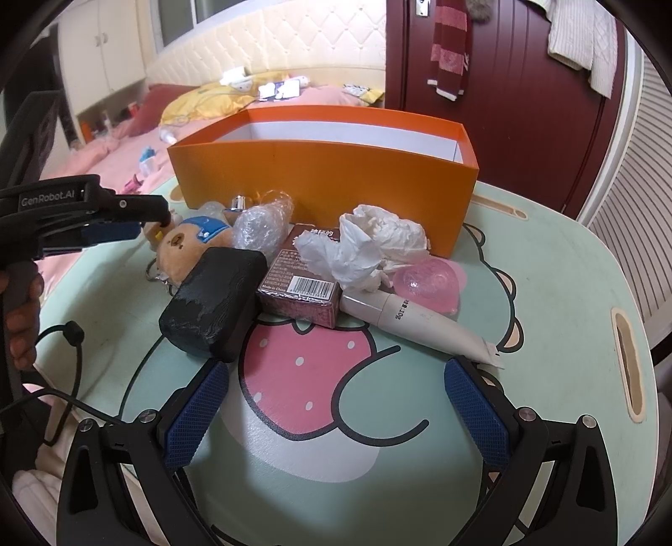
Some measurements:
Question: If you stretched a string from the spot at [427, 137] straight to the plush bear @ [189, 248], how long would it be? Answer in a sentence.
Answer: The straight-line distance between the spot at [427, 137] and the plush bear @ [189, 248] is 22.4 centimetres.

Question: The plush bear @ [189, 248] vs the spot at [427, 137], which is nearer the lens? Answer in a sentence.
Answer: Comparing how far the plush bear @ [189, 248] and the spot at [427, 137] are from the camera, the nearer is the plush bear @ [189, 248].

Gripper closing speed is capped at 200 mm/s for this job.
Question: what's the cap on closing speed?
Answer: 200 mm/s

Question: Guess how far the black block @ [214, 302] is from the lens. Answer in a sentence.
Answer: In camera coordinates, the black block @ [214, 302] has a depth of 10.8 centimetres.

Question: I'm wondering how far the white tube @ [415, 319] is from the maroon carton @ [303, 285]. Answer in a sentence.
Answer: In the real scene, the maroon carton @ [303, 285] and the white tube @ [415, 319] are separated by 5.5 centimetres, point to point.

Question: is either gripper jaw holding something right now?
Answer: no, both are empty

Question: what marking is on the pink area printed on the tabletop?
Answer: small white dots

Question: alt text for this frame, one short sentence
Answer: A gripper camera view of small household items in front of an orange box on a pale green table.

